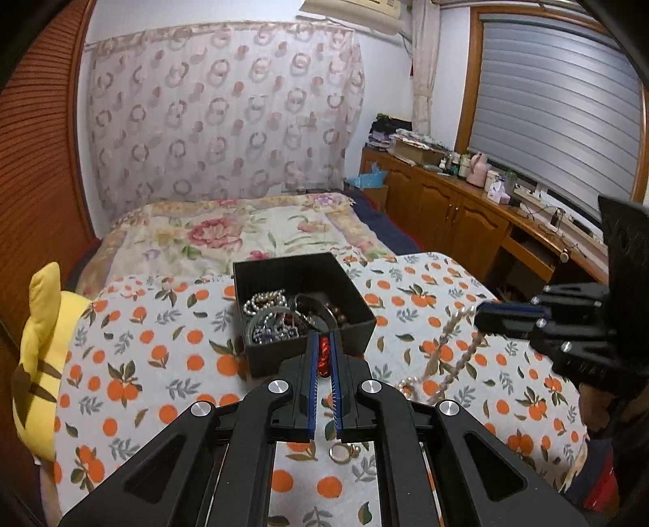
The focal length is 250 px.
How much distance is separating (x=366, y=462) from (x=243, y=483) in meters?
0.184

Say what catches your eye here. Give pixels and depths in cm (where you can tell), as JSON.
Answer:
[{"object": "red cord bracelet", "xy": [323, 358]}, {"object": "floral bedspread", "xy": [243, 231], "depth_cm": 103.7}, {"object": "yellow plush toy", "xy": [39, 357]}]

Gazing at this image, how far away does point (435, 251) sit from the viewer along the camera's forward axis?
1587 millimetres

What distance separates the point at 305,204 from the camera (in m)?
1.326

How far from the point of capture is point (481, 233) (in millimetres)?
1219

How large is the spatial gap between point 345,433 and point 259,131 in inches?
81.04

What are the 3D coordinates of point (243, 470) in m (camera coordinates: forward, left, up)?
(0.044, 0.019, -0.047)

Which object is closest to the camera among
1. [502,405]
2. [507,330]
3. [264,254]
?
[507,330]

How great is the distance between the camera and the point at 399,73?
5.542ft

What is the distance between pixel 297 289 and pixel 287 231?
781 mm

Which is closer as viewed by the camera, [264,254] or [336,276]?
[336,276]

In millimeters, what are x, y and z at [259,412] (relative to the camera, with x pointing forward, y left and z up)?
(66, 20, -41)

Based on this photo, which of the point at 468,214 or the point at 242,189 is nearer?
the point at 468,214

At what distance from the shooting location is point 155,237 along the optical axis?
0.885 metres

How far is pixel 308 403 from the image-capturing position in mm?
75

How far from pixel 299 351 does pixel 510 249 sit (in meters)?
1.337

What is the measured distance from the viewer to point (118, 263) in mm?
677

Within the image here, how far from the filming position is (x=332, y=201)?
1.391 metres
